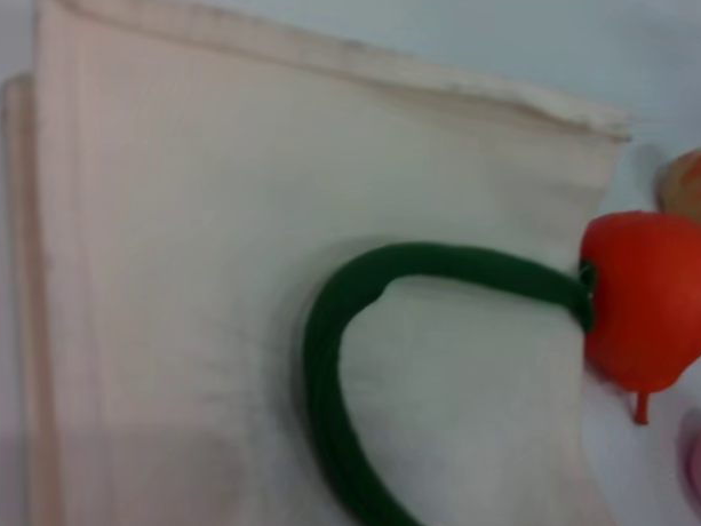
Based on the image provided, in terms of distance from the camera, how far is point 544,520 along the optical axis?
292 mm

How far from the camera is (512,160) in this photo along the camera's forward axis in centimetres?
30.8

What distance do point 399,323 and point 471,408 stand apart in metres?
0.048

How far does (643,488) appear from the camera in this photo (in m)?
0.364

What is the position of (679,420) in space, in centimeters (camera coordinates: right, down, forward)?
(18.7, 8.9, 40.1)

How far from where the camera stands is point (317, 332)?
24.1 cm

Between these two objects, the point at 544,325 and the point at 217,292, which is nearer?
the point at 217,292

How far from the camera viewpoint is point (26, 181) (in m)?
0.218

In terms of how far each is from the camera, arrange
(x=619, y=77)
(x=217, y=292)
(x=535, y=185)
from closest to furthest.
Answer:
1. (x=217, y=292)
2. (x=535, y=185)
3. (x=619, y=77)

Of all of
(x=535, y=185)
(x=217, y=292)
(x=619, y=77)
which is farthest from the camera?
(x=619, y=77)

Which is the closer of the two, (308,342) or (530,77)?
(308,342)

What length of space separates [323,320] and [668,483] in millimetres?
244

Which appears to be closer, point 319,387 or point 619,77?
point 319,387

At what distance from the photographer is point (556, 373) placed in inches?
12.44

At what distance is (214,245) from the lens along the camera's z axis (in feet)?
0.739

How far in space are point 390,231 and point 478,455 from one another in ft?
0.312

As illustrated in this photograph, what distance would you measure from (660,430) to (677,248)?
0.120 metres

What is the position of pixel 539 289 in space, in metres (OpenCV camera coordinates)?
(0.083, 0.012, 0.311)

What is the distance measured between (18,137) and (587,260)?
0.825 ft

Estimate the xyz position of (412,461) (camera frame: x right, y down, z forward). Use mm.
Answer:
(23, 73, 256)

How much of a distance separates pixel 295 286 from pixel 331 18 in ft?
0.495

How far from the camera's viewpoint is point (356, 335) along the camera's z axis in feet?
0.836

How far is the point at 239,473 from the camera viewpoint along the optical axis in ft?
0.697
